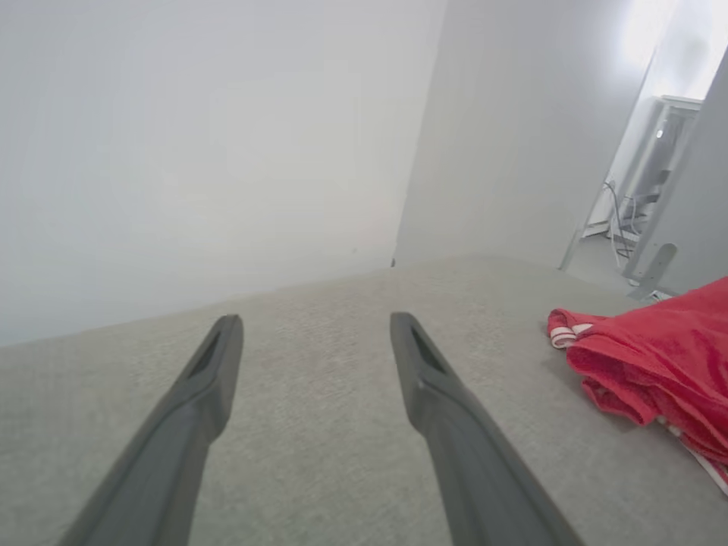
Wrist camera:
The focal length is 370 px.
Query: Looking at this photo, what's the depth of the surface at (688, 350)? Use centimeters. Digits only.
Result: 27.6
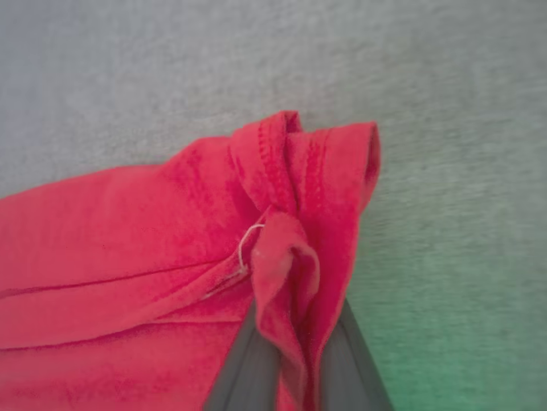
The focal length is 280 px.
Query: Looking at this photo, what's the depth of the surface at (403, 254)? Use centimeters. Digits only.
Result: 9.5
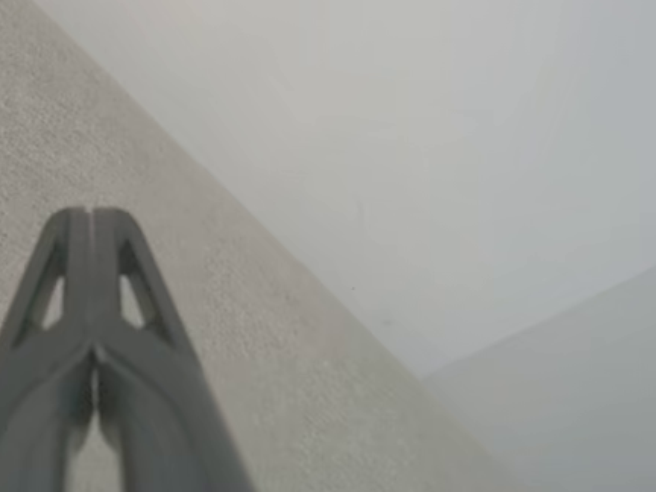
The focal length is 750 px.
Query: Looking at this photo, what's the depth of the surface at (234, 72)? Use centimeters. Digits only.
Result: 65.6
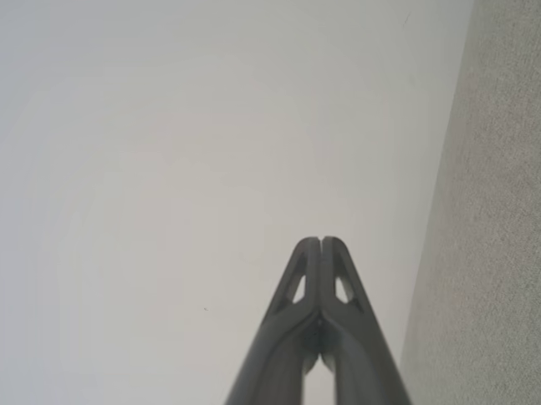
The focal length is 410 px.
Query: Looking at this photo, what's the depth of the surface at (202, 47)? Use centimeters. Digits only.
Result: 49.2
